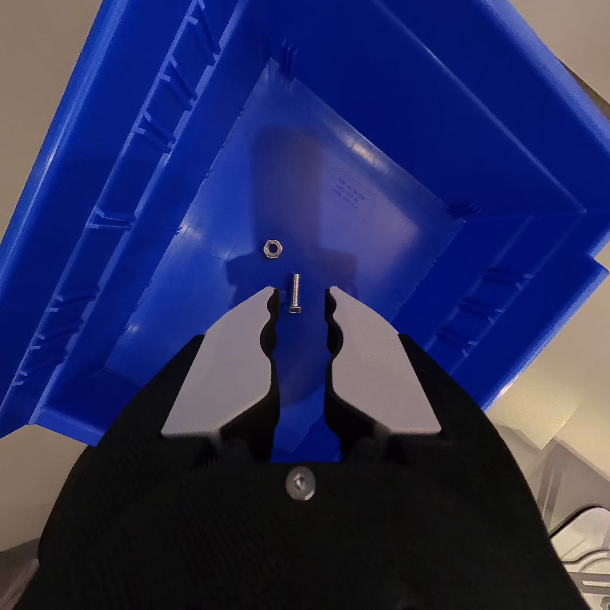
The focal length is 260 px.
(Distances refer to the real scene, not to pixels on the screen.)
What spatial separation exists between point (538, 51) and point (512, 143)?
0.039 meters

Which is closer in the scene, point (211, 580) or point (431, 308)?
point (211, 580)

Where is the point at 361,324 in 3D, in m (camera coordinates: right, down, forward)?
(0.022, 0.008, 0.100)

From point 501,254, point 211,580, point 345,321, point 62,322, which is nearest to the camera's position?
point 211,580

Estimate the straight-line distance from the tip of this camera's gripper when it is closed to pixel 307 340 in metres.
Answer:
0.084

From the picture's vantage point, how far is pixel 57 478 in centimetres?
23.6

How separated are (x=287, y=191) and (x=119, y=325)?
0.160 metres

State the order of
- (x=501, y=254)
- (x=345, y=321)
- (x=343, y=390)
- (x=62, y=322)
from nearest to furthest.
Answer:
(x=343, y=390), (x=345, y=321), (x=62, y=322), (x=501, y=254)

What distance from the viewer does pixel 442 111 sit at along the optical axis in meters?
0.130

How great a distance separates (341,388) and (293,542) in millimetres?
38

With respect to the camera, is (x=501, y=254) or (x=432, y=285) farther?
(x=432, y=285)

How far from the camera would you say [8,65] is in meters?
0.157

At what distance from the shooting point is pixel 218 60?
125 millimetres

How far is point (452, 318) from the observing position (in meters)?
0.170

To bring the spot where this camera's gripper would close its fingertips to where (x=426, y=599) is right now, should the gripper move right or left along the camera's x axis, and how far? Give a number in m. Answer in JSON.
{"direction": "right", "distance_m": 0.019}

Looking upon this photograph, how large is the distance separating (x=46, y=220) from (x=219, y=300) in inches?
4.55

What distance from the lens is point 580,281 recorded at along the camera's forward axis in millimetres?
121

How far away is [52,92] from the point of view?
163 mm

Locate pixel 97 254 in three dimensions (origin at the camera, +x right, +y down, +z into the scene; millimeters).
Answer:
(-105, -26, 130)

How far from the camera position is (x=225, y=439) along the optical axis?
0.064m

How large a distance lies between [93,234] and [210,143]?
3.47 inches

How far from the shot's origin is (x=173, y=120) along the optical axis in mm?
123

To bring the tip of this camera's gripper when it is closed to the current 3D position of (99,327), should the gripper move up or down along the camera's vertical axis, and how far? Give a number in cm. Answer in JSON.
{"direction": "down", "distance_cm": 2.1}

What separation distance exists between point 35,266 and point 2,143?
0.143 m

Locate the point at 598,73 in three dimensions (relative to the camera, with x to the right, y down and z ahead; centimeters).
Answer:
(21.8, -17.2, 19.0)

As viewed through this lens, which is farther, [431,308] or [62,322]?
[431,308]

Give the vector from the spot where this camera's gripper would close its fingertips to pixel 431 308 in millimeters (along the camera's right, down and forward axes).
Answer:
(95, 9, 44)
